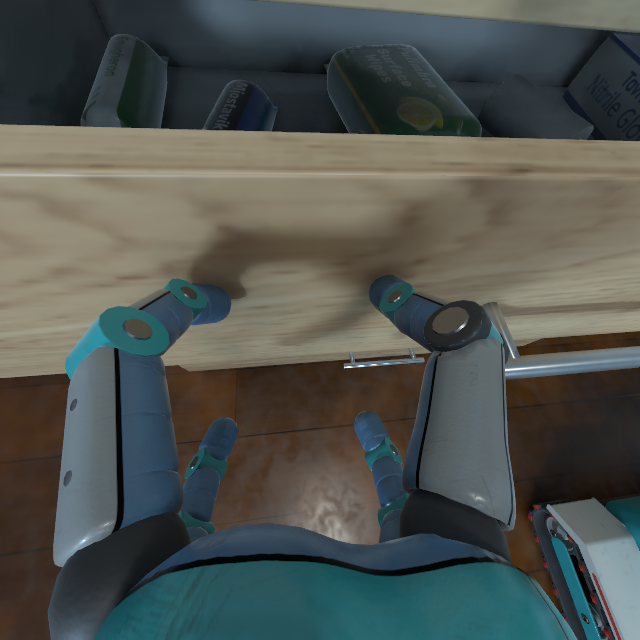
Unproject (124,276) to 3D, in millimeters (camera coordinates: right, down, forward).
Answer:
(-72, -16, 93)

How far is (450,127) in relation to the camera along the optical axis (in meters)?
0.230

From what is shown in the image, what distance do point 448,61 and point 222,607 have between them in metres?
0.531

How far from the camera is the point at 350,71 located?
0.257 m

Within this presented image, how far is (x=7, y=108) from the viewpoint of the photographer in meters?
0.180

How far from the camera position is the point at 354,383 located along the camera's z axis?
2.164 feet

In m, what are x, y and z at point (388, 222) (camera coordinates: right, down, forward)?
(0.022, -0.031, 0.081)

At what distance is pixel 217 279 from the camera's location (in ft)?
0.329

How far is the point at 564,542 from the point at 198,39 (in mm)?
1044

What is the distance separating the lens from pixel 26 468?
53.2cm

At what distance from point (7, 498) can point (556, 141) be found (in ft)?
3.031

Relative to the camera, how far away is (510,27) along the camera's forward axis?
32.1cm

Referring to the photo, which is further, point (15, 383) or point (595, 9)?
point (15, 383)

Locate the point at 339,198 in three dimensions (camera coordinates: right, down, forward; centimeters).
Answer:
(0.5, -3.4, 7.1)

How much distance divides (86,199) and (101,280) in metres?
0.041

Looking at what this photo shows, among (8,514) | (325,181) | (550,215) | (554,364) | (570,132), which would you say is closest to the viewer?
(325,181)

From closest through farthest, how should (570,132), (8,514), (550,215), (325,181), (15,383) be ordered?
(325,181), (550,215), (570,132), (8,514), (15,383)

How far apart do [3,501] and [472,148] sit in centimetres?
90.7

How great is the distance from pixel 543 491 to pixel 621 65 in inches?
30.76

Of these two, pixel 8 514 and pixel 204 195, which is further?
pixel 8 514

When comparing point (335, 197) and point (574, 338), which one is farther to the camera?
point (574, 338)

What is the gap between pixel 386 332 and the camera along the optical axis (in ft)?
0.590

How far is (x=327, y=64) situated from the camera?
0.309 meters
